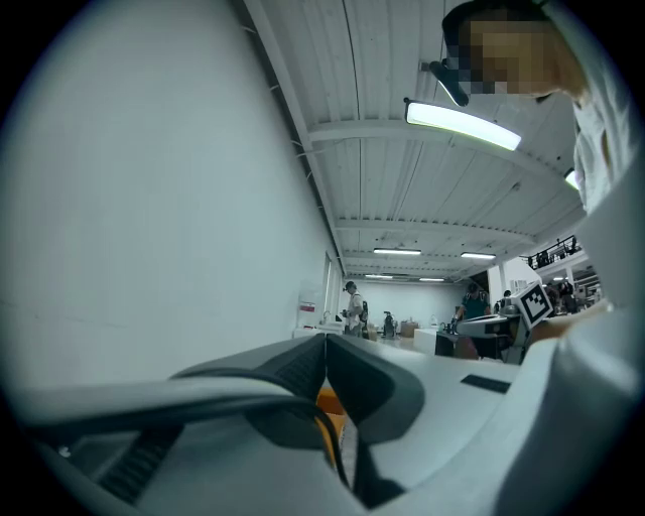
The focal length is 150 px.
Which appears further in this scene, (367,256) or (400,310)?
(400,310)

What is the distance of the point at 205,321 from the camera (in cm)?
61.4

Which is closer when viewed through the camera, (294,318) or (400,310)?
(294,318)

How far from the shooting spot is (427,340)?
357.1 cm

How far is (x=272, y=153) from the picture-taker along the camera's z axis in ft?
3.64

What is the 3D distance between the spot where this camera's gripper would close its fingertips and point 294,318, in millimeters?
1788

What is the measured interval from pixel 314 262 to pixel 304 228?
0.72m

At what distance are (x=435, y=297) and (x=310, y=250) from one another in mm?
5858

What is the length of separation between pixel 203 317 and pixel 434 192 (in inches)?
120.43

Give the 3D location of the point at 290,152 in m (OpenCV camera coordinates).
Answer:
(-0.341, -1.159, 1.432)

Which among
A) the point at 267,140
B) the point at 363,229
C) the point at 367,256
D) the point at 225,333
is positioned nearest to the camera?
the point at 225,333

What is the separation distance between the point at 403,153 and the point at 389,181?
50.8 centimetres

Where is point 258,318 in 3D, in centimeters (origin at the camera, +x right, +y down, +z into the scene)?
(-48.1, 44.8, 105.7)

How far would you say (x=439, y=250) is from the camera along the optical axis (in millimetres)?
3846

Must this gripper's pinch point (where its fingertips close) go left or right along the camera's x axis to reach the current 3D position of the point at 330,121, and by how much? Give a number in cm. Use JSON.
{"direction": "right", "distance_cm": 7.5}

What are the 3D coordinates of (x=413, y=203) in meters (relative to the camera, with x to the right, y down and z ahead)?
(1.582, -0.982, 2.321)

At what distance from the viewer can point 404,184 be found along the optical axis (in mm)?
1997

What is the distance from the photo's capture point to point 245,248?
918 millimetres

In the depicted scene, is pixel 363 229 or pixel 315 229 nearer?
pixel 315 229

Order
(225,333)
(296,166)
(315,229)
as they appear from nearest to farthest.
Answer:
1. (225,333)
2. (296,166)
3. (315,229)

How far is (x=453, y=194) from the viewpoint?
188.6 centimetres

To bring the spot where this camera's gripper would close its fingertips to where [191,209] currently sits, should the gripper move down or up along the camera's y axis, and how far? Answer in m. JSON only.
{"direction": "up", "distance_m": 0.279}

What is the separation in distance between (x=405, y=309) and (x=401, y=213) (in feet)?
14.15

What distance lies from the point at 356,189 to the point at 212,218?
7.101 ft

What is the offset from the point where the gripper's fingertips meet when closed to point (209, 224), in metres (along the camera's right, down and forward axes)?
(-0.566, -0.228, 0.531)

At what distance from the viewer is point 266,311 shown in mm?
1164

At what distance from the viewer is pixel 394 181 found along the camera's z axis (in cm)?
198.1
